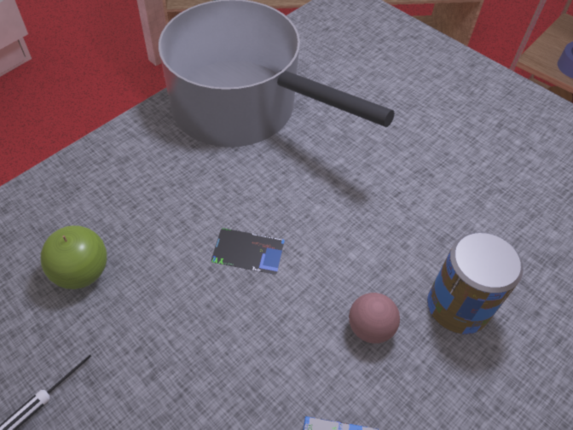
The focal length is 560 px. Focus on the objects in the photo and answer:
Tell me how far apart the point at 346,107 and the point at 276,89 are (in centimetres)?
11.8

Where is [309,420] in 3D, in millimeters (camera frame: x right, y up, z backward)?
(23, -208, -576)

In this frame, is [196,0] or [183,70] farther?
[196,0]

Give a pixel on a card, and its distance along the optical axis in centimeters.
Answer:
(248,251), 72.6 centimeters

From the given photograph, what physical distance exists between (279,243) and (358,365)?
0.185m

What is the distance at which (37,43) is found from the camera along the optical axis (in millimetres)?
2048

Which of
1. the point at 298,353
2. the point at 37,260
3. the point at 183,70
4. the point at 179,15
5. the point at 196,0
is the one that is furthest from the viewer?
the point at 196,0

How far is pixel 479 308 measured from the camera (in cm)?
61.5

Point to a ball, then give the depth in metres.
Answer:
(374, 317), 0.621 metres

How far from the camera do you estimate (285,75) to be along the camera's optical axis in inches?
29.72

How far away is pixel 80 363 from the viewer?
620 mm

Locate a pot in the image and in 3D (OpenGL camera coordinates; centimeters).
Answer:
(238, 60), at (-8.1, 25.8, -93.8)

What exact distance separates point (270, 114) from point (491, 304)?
0.390 metres

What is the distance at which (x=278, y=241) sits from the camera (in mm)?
737

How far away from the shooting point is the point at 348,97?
0.705 m

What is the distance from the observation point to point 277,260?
2.361ft

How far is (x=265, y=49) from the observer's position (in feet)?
2.966

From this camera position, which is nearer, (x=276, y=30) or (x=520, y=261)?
(x=520, y=261)

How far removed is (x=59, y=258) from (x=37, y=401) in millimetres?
156

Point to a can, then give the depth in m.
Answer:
(474, 282), 0.588 m

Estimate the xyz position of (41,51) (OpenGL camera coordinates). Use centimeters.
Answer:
(-90.1, 60.1, -202.1)
